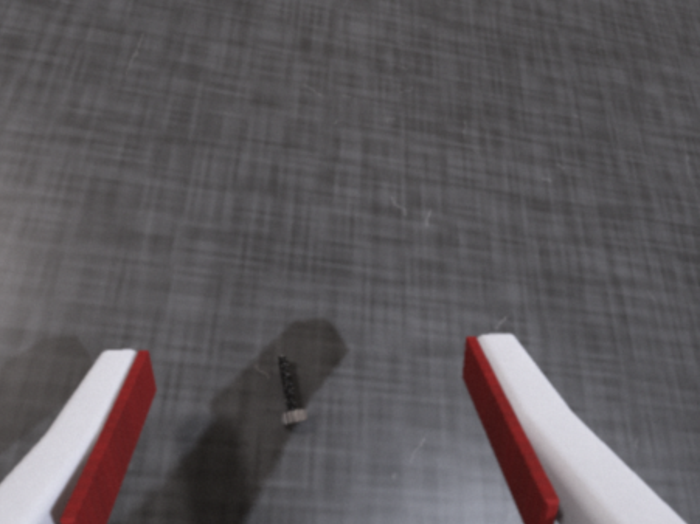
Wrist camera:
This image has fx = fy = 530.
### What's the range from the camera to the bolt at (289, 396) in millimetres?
137 millimetres

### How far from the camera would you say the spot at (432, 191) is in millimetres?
177 millimetres

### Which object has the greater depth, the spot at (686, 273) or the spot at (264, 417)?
the spot at (686, 273)

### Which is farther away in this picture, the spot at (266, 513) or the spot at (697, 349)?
the spot at (697, 349)

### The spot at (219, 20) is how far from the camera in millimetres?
179 millimetres

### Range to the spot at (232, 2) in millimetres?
184 millimetres

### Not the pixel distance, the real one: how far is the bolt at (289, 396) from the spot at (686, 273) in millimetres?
146 millimetres

